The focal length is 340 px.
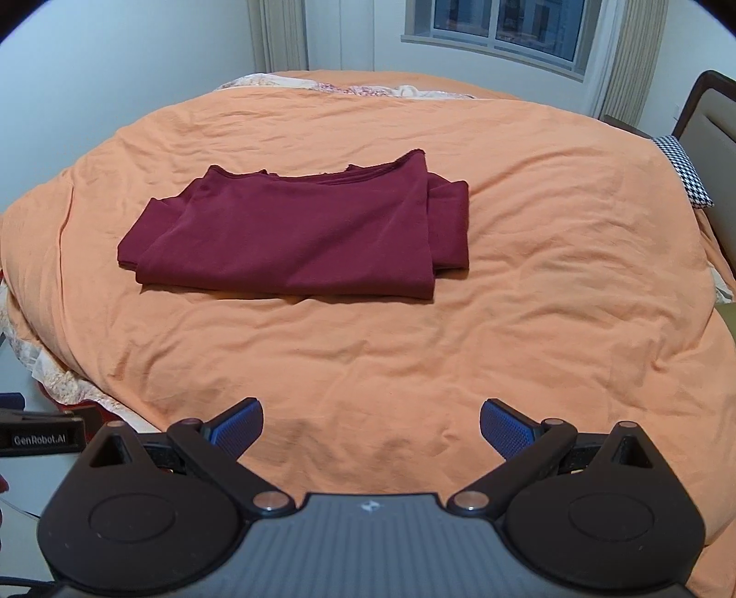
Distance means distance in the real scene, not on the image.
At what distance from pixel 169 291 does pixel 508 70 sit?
267.5 centimetres

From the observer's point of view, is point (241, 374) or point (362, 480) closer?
point (362, 480)

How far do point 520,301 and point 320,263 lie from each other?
23.3 centimetres

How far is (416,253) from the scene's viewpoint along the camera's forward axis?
0.382 metres

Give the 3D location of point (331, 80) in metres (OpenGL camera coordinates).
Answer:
(-0.183, 1.071, -1.247)

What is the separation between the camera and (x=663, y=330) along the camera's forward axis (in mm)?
304

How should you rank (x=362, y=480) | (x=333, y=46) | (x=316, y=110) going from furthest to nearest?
(x=333, y=46) > (x=316, y=110) > (x=362, y=480)

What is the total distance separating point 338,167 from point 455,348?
39.7 cm

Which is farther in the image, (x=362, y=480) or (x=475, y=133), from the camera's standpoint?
(x=475, y=133)

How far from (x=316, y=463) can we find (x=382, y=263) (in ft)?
0.732

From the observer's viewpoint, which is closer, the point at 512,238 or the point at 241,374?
the point at 241,374

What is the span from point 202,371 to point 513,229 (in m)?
0.414

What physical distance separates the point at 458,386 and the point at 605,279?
23.6cm

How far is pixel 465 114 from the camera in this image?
0.664 meters

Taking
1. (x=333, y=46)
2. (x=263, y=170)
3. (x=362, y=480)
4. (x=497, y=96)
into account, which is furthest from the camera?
(x=333, y=46)

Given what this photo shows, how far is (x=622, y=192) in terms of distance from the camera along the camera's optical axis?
43.2cm

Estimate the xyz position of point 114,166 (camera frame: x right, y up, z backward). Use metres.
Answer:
(-0.662, 0.393, -0.620)

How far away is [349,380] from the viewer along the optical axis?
12.23 inches

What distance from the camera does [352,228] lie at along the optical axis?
16.85 inches

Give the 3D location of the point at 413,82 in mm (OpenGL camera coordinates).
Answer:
(178, 1042, -1228)

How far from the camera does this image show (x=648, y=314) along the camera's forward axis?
0.318m

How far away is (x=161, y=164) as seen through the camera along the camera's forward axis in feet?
2.060

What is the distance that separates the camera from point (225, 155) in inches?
23.65
